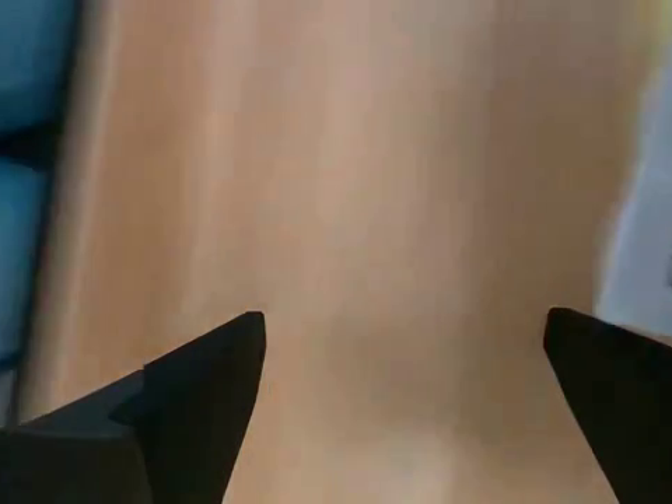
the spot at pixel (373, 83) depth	0.128 meters
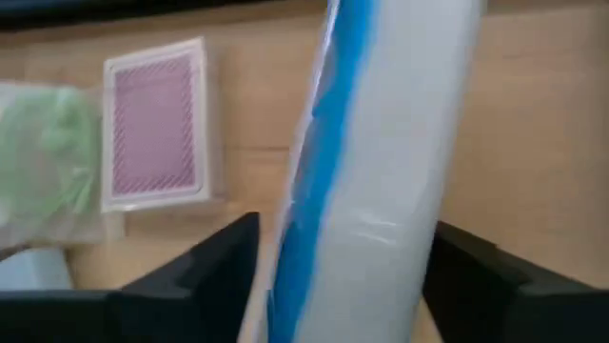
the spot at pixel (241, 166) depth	0.175 meters
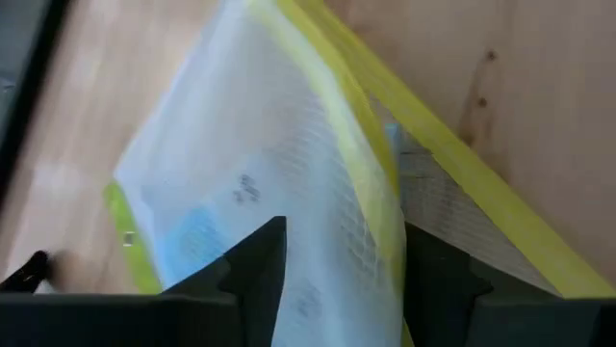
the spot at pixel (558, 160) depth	0.147 meters
